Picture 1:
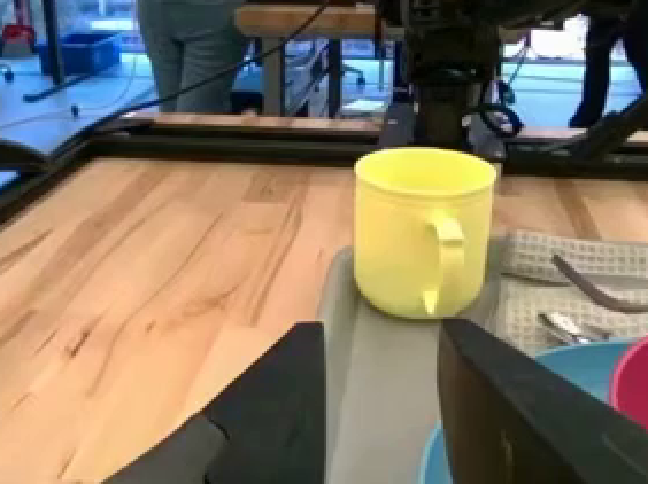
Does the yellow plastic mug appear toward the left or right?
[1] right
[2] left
[1] right
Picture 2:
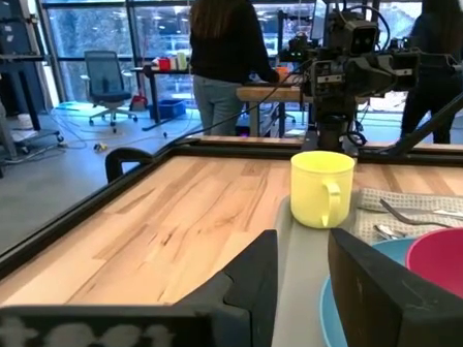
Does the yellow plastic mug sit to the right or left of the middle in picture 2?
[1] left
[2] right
[2] right
